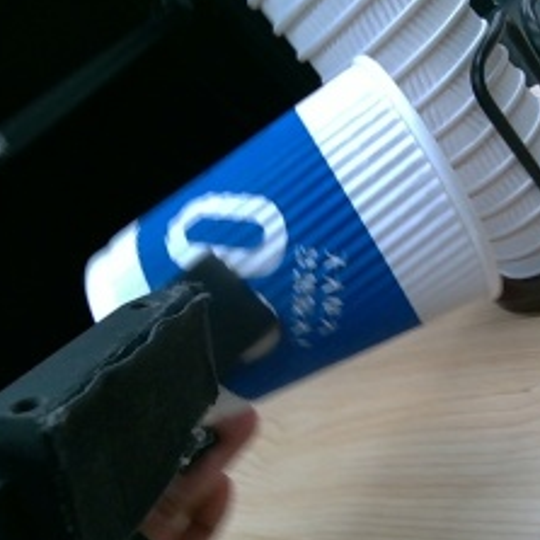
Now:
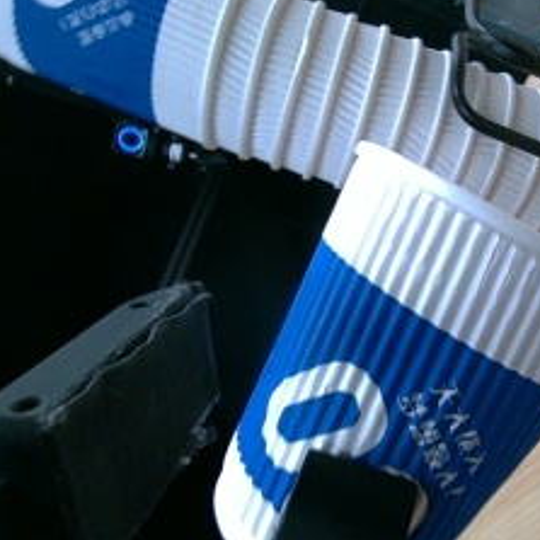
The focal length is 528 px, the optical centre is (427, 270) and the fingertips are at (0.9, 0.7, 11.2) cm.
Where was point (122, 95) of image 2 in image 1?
out of view
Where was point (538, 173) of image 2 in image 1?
[506, 169]
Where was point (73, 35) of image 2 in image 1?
out of view
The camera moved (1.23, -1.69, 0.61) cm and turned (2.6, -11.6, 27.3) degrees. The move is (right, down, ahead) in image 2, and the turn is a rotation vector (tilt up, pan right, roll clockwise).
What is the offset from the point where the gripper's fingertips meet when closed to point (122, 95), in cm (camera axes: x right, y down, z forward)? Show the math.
Match in image 1: out of view, so can't triangulate
Depth: about 21.6 cm
Right of the camera = (x - centre x) * depth / focal length = (122 - 427) * 21.6 / 528 = -12.5 cm
Down from the camera = (y - centre y) * depth / focal length = (95 - 270) * 21.6 / 528 = -7.2 cm
Offset = (right, down, depth) - fingertips = (-12.5, -7.2, 21.6) - (0.9, 0.7, 11.2) = (-13.4, -7.9, 10.4) cm
Is that point where the fingertips would close? no
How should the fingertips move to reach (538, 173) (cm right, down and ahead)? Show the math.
Match in image 1: (506, 169)
Lens distortion: small
With the camera's turn undone = (506, 169) rotated by (-2.6, 11.6, -27.3) degrees = (562, 138)
Shift in y = 138 - 173 = -35 px
Pixels from centre = 138 - 270 = -132 px
Depth = (focal length * move down - pixels from centre * move ahead) / shift = (528 * (-1.69) - (-132) * 0.61) / (-35) = (-892.32 - (-80.52)) / (-35) = -811.8 / (-35) = 23.2 cm
Right of the camera = (x - centre x) * depth / focal length = (538 - 427) * 23.2 / 528 = 4.9 cm
Down from the camera = (y - centre y) * depth / focal length = (173 - 270) * 23.2 / 528 = -4.3 cm
Offset = (right, down, depth) - fingertips = (4.9, -4.3, 23.2) - (0.9, 0.7, 11.2) = (4.0, -5.0, 12.0) cm
Is that point where the fingertips would close? no
